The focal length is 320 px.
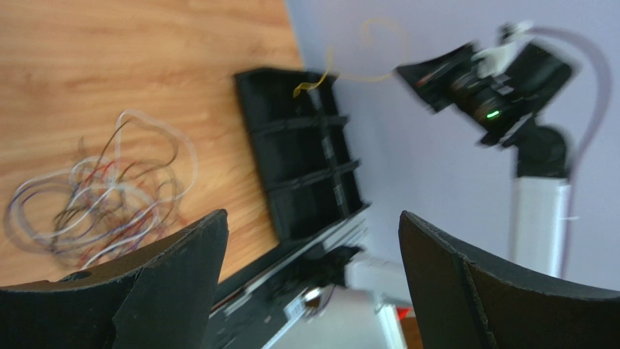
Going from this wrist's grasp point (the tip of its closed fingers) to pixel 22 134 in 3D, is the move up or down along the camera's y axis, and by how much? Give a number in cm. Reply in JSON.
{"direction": "up", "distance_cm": 7.2}

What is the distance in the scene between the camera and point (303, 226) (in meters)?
0.74

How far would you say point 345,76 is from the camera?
0.86 m

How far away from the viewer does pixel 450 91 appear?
1.499ft

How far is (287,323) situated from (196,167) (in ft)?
1.22

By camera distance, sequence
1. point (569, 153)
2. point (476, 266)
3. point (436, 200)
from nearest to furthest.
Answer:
point (476, 266)
point (569, 153)
point (436, 200)

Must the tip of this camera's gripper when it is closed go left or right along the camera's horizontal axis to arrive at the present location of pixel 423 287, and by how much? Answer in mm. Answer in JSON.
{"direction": "right", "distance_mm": 40}

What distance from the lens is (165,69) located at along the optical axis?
0.54m

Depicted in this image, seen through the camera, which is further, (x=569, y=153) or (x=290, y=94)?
(x=290, y=94)

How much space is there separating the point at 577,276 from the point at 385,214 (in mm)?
452

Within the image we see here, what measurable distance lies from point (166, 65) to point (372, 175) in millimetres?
582

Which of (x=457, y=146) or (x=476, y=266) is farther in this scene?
(x=457, y=146)

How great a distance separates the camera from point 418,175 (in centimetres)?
82.4

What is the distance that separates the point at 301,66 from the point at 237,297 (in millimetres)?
600

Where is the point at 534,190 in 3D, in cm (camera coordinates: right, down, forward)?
(28.2, 1.7, 40.0)

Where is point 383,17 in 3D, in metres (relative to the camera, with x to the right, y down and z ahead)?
(0.170, -0.396, 0.771)

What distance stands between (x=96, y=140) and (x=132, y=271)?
1.515 ft

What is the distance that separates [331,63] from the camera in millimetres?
879

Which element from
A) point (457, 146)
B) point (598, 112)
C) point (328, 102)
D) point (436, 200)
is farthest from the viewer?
point (328, 102)

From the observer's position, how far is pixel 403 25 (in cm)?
75.1

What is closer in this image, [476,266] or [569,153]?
[476,266]

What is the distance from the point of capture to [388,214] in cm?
90.2

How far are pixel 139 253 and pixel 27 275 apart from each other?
40.9cm

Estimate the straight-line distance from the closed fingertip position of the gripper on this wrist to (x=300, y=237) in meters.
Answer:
0.53

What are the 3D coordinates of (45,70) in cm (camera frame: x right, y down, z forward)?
(-35.5, -14.1, 41.0)

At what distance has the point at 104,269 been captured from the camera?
0.07 metres

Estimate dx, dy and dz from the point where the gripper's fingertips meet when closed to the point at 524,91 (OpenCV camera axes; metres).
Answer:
(0.263, -0.126, 0.238)
